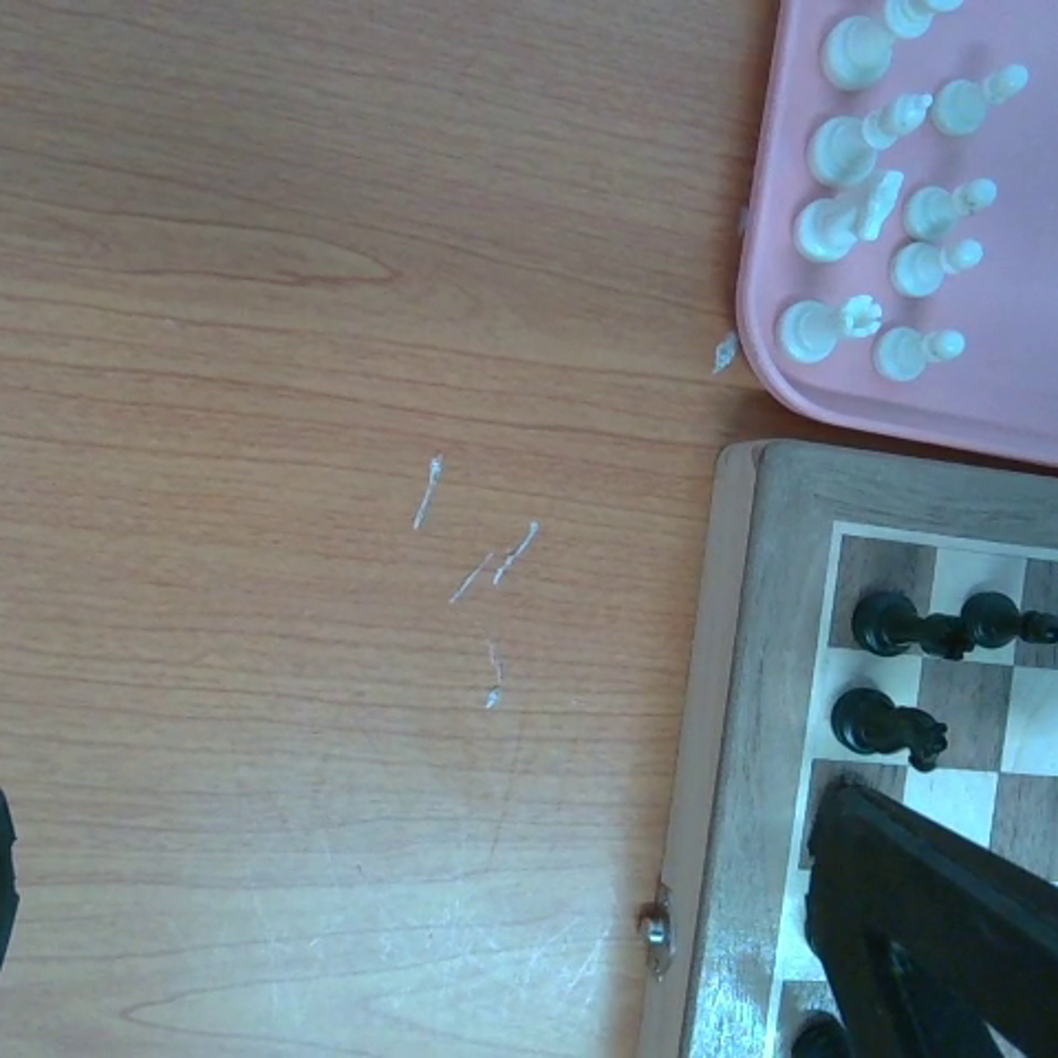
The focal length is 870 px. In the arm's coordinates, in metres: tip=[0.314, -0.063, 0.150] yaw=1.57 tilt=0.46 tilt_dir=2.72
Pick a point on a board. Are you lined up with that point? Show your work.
Board: pixel (818, 527)
Spot straight below the gripper: (309, 653)
Error right in the image: about 0.133 m
Error up in the image: about 0.034 m
Image right, in the arm's axes = (cos(yaw), sin(yaw)) = (cos(1.57), sin(1.57)) = (0.001, 1.000)
Image up, in the arm's axes = (-sin(yaw), cos(yaw)) = (-1.000, 0.001)
Move = error right * image right + error up * image up = 0.133 * (0.001, 1.000) + 0.034 * (-1.000, 0.001) = (-0.034, 0.133) m
Goal = tip + move = (0.314, -0.063) + (-0.034, 0.133) = (0.280, 0.070) m
Length of the move = sqrt((-0.034)^2 + 0.133^2) = 0.137 m
Lined up (within 0.02 m)? 0.137 >= 0.02, so no
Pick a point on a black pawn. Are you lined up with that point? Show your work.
Black pawn: pixel (871, 726)
Spot straight below the gripper: (309, 653)
Error right in the image: about 0.142 m
Error up in the image: about -0.018 m
Image right, in the arm's axes = (cos(yaw), sin(yaw)) = (cos(1.57), sin(1.57)) = (0.001, 1.000)
Image up, in the arm's axes = (-sin(yaw), cos(yaw)) = (-1.000, 0.001)
Move = error right * image right + error up * image up = 0.142 * (0.001, 1.000) + (-0.018) * (-1.000, 0.001) = (0.018, 0.142) m
Goal = tip + move = (0.314, -0.063) + (0.018, 0.142) = (0.332, 0.079) m
Length of the move = sqrt(0.018^2 + 0.142^2) = 0.143 m
Lined up (within 0.02 m)? 0.143 >= 0.02, so no
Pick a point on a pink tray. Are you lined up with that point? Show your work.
Pink tray: pixel (1034, 386)
Spot straight below the gripper: (309, 653)
Error right in the image: about 0.224 m
Error up in the image: about 0.077 m
Image right, in the arm's axes = (cos(yaw), sin(yaw)) = (cos(1.57), sin(1.57)) = (0.001, 1.000)
Image up, in the arm's axes = (-sin(yaw), cos(yaw)) = (-1.000, 0.001)
Move = error right * image right + error up * image up = 0.224 * (0.001, 1.000) + 0.077 * (-1.000, 0.001) = (-0.077, 0.224) m
Goal = tip + move = (0.314, -0.063) + (-0.077, 0.224) = (0.237, 0.161) m
Length of the move = sqrt((-0.077)^2 + 0.224^2) = 0.237 m
Lined up (within 0.02 m)? 0.237 >= 0.02, so no
